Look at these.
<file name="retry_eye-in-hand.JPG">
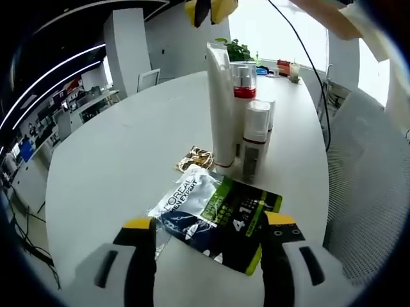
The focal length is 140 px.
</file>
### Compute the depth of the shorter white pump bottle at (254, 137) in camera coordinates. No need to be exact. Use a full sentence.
From where the picture was taken, the shorter white pump bottle at (254, 137) is about 14 cm away.

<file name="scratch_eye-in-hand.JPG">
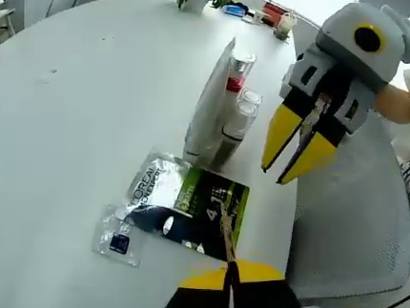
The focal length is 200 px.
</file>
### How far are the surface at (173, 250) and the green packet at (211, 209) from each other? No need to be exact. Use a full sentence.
As the crow flies, the surface at (173, 250) to the green packet at (211, 209) is 8 cm.

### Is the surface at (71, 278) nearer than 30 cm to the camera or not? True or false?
True.

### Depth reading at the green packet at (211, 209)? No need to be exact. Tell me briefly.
The depth of the green packet at (211, 209) is 26 cm.

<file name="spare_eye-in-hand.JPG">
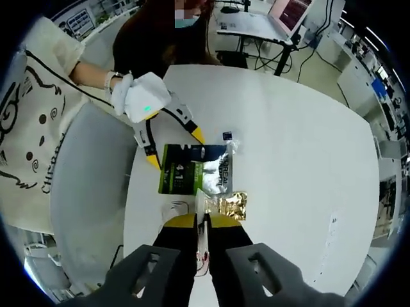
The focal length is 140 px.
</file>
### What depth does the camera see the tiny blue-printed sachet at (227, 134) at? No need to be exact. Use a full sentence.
Judging by eye, the tiny blue-printed sachet at (227, 134) is 32 cm from the camera.

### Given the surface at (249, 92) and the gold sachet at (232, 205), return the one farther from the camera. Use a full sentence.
Seen from the camera, of the surface at (249, 92) and the gold sachet at (232, 205) the further one is the surface at (249, 92).

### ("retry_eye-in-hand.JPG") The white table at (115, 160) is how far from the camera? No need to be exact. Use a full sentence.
The distance from the camera to the white table at (115, 160) is 28 cm.

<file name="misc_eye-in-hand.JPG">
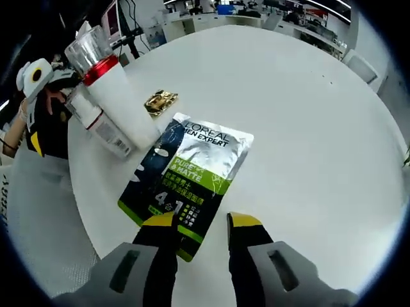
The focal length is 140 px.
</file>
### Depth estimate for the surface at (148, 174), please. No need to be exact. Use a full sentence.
The z-distance from the camera to the surface at (148, 174) is 16 cm.

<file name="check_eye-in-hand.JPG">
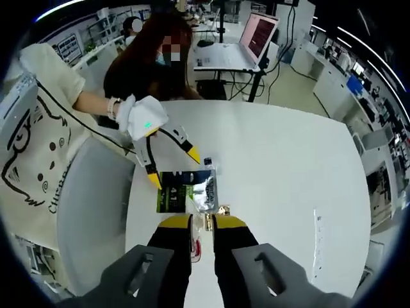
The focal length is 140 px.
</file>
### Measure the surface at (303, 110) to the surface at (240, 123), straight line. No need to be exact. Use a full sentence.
In the real scene, the surface at (303, 110) and the surface at (240, 123) are separated by 191 cm, point to point.

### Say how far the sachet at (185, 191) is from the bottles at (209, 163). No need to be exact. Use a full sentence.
As the crow flies, the sachet at (185, 191) to the bottles at (209, 163) is 10 cm.

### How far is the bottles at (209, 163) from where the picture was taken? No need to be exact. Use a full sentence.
The estimated depth of the bottles at (209, 163) from the camera is 39 cm.

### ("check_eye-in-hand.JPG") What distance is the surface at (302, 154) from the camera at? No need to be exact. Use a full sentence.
From where the picture was taken, the surface at (302, 154) is about 40 cm away.

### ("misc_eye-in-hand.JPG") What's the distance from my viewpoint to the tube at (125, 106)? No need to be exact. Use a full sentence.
The distance between the lens and the tube at (125, 106) is 12 cm.

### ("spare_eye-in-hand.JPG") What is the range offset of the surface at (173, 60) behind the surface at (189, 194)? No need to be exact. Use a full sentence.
The distance from the camera to the surface at (173, 60) minus the distance to the surface at (189, 194) comes out to 24 cm.

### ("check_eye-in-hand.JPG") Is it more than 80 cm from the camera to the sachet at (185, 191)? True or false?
False.

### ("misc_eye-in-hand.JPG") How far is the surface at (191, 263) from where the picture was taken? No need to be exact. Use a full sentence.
Relative to the camera, the surface at (191, 263) sits at a depth of 10 cm.

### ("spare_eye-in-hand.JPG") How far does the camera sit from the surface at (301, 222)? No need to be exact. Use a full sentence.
From where the picture was taken, the surface at (301, 222) is about 24 cm away.

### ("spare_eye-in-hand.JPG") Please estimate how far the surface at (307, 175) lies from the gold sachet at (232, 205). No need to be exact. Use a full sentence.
Measured in 3D, the distance from the surface at (307, 175) to the gold sachet at (232, 205) is 22 cm.

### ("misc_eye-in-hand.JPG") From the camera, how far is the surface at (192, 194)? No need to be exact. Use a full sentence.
The picture puts the surface at (192, 194) at a depth of 14 cm.

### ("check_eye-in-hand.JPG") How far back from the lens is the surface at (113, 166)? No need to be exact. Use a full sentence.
Judging by eye, the surface at (113, 166) is 32 cm from the camera.

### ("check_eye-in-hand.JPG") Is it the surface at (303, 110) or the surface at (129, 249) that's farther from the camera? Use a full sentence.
Looking at the surface at (303, 110) and the surface at (129, 249), the one further back is the surface at (303, 110).

